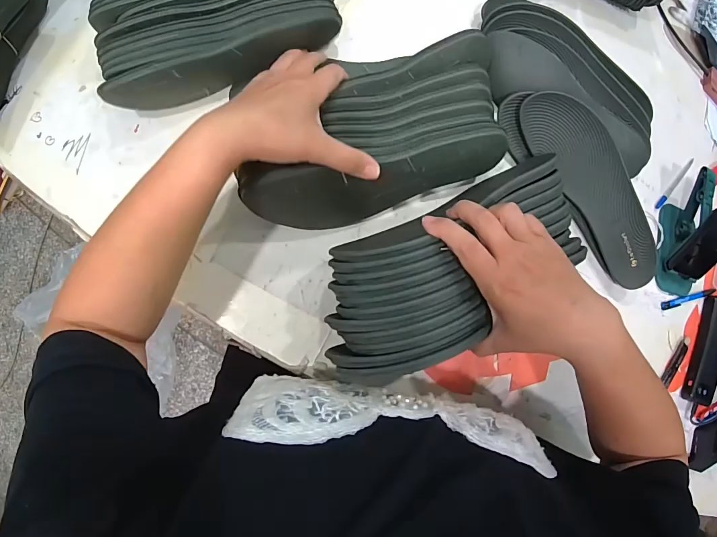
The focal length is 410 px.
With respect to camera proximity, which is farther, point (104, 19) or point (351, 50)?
point (351, 50)

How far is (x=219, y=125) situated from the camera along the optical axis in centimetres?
26.7

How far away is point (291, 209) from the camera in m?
0.357

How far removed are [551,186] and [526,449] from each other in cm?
24.7

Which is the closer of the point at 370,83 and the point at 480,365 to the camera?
the point at 370,83

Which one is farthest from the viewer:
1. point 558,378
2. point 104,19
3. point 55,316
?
point 558,378

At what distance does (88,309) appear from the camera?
0.252 m

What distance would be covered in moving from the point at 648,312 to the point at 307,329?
0.437 meters

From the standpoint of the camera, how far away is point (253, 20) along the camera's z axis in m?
0.339

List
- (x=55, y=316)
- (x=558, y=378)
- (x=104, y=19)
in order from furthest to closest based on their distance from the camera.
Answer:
(x=558, y=378), (x=104, y=19), (x=55, y=316)

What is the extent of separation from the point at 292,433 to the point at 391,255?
0.509 feet

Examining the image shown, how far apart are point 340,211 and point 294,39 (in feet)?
0.588

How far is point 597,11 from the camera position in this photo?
19.00 inches

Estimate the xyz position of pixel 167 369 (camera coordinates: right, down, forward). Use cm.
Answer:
(-51.6, 29.1, 102.9)

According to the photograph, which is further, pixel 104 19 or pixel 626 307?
pixel 626 307

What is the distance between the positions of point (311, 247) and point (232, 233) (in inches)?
3.19

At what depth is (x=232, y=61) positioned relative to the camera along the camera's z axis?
348 mm

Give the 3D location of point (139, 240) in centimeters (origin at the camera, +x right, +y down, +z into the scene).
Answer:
(-15.0, -1.6, 25.5)

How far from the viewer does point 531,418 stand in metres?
0.417

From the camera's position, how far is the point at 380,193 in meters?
0.371

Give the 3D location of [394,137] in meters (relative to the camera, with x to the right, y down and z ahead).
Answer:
(0.032, -0.114, 0.348)

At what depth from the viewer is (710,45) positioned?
45.6 cm

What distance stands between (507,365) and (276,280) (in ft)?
0.853
